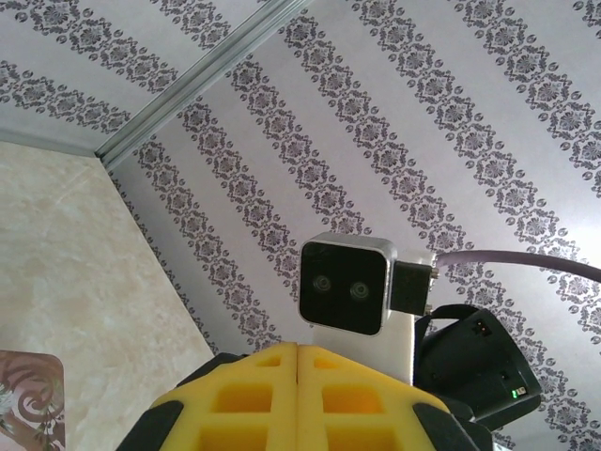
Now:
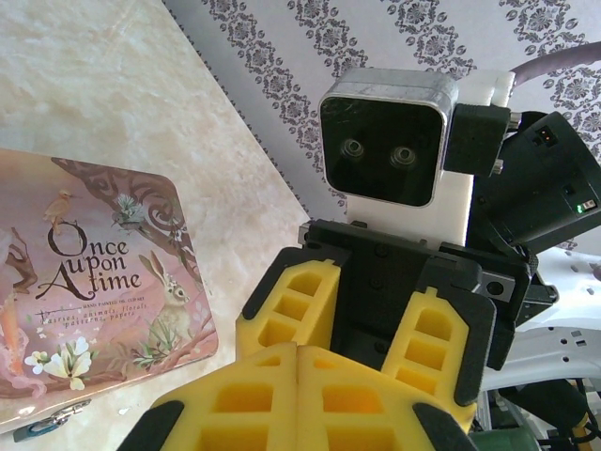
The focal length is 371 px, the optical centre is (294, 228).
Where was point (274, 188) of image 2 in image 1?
[194, 352]
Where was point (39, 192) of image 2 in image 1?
out of view
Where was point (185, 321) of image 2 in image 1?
out of view
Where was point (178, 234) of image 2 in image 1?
[51, 425]
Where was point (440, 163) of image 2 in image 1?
moved
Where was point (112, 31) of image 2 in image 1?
[47, 200]
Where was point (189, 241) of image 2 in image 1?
[62, 434]
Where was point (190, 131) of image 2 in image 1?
[108, 294]
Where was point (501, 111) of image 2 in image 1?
moved
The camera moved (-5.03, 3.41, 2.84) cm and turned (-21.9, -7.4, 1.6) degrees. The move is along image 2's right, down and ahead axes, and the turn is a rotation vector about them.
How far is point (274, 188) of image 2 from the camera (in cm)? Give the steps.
Same point in image 1: (194, 352)
Lens distortion: small
Corrected for the turn = (194, 352) rotated by (21.9, 7.4, -1.6) degrees = (249, 206)
Shift in x = 249 - 274 = -25 px
Pixels from centre = 249 - 294 = -45 px
Depth = (focal length * move right - pixels from centre * move ahead) / shift = (371 * (-5.03) - (-45) * 2.84) / (-25) = (-1866.13 - (-127.8)) / (-25) = -1738.33 / (-25) = 69.5 cm
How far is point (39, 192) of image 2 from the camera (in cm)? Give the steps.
Same point in image 1: out of view, so can't triangulate
Depth by eye ~ 26.2 cm
